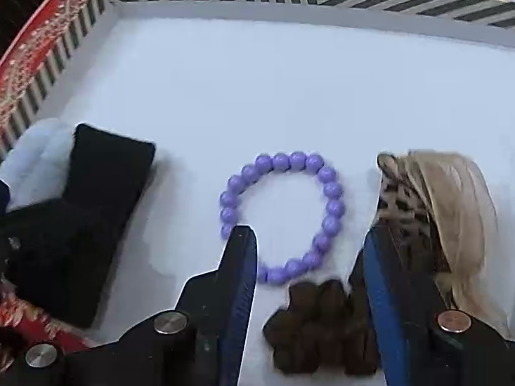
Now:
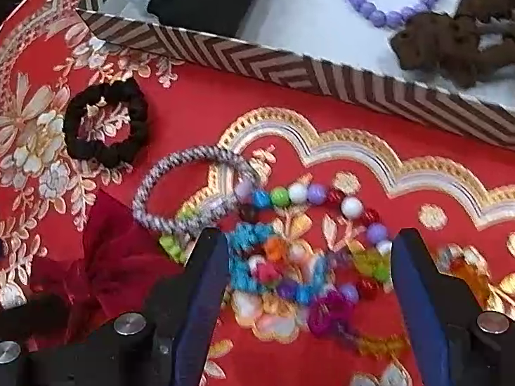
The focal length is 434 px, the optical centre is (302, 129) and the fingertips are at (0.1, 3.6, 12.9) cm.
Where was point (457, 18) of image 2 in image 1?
[355, 285]
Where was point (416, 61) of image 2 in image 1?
[294, 369]
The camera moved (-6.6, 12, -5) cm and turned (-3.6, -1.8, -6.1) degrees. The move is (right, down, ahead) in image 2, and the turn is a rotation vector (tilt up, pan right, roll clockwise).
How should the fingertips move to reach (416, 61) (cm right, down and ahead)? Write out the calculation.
Same point in image 1: (294, 369)
Lens distortion: too large to triangulate
Depth by eye ≈ 21.2 cm
Right of the camera ≈ 5.8 cm
Down from the camera ≈ -3.4 cm
Offset = (right, down, depth) - fingertips = (5.8, -3.4, 21.2) - (0.1, 3.6, 12.9) = (5.7, -7.0, 8.3) cm
Would the fingertips close on that exact spot? no
